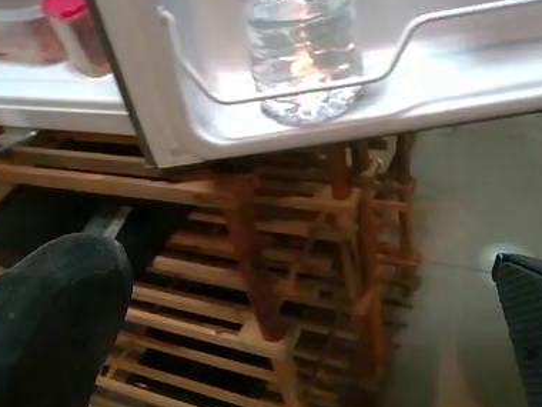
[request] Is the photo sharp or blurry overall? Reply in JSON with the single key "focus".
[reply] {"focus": "blurry"}
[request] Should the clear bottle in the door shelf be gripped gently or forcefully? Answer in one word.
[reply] Gently
[request] More than 48 cm between the camera and pixel (338,400)?
[reply] yes
[request] I want to know how far the pink lid at (70,12) is from the camera. In cm, please. Roughly is fine.
[reply] ~47 cm
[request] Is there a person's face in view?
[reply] No, there isn't.
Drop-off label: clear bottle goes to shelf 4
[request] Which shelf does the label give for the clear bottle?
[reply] Shelf 4
[request] What depth does the camera see pixel (39,290) at, in cm? Roughly is fine.
[reply] ~7 cm
[request] Let me know whether pixel (327,310) is farther from the camera than 100 cm.
[reply] no
